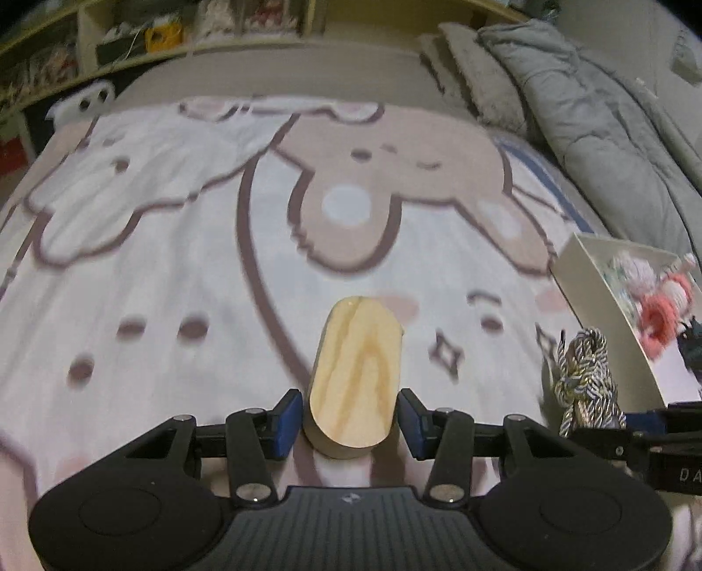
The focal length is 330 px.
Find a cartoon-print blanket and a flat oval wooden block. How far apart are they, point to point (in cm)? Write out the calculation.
Cartoon-print blanket: pixel (176, 264), depth ≈ 20.8 cm
Flat oval wooden block: pixel (358, 374), depth ≈ 15.0 cm
Difference across the image ≈ 14.4 cm
Depth difference = 20.8 − 15.0 = 5.8 cm
Total distance = √(difference across the image² + depth difference²) = √(14.4² + 5.8²) = 15.5 cm
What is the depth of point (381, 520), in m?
0.05
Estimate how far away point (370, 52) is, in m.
0.71
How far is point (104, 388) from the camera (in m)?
0.15
